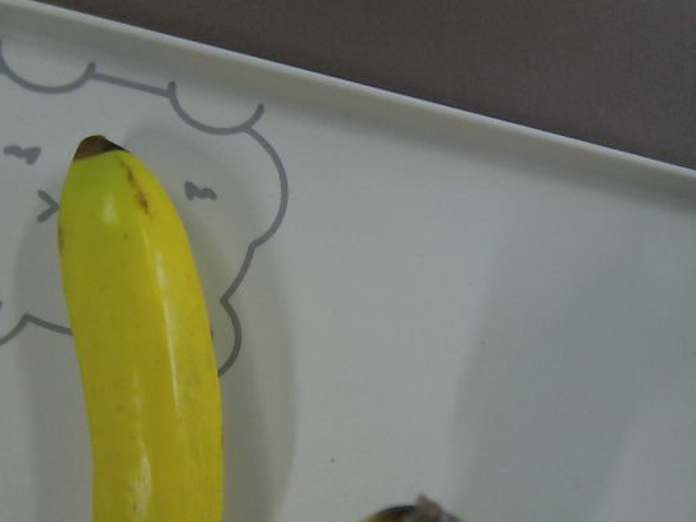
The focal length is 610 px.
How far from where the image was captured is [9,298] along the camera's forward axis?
0.660ft

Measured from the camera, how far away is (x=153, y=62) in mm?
202

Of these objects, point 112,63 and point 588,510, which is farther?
point 588,510

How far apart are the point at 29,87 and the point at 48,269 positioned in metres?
0.06

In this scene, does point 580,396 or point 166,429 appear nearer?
point 166,429

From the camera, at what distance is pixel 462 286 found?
0.706 ft

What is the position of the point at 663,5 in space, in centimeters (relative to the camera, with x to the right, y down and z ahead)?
(11.4, -9.2, 22.1)

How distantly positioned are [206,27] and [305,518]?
17.0 centimetres

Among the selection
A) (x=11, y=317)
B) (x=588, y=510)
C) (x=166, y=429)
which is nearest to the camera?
(x=166, y=429)

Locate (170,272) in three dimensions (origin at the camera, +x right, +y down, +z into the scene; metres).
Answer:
(-0.051, 0.003, 0.178)

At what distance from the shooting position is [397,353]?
0.21 m

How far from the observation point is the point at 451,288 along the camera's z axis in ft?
0.70

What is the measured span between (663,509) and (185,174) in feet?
0.70

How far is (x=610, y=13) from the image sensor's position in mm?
219

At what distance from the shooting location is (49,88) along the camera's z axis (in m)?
0.20

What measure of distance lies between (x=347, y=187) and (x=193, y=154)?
52 mm

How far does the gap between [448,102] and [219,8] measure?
8.3cm

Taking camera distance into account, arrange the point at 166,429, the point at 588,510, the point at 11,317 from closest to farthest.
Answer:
1. the point at 166,429
2. the point at 11,317
3. the point at 588,510

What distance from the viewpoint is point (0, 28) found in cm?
19.6

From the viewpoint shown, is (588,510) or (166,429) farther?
(588,510)

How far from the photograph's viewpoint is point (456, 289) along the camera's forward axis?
21.5cm

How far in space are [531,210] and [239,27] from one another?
0.12m

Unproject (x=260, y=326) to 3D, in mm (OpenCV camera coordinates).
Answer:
(-30, 22, 209)
